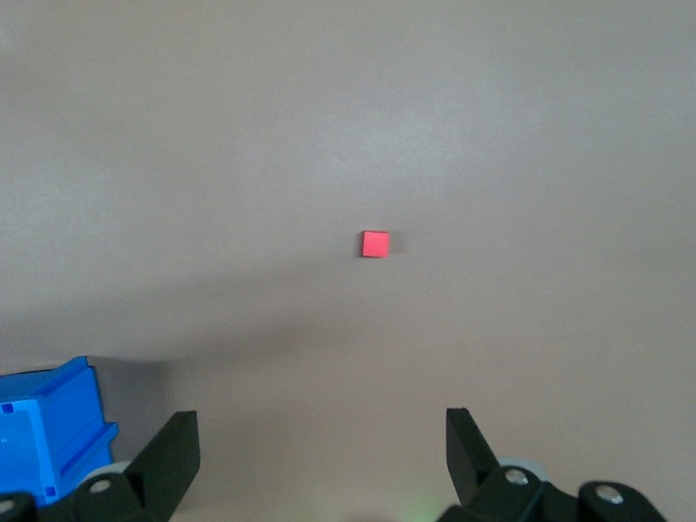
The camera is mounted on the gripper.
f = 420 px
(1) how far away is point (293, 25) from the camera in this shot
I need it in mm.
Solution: 596
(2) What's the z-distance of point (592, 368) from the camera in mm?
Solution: 686
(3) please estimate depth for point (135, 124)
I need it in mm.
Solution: 611
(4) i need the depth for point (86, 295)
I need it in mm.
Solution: 647
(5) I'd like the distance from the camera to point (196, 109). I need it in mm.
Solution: 610
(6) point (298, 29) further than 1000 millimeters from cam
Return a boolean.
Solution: false
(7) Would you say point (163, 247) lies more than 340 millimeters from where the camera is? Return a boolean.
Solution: true
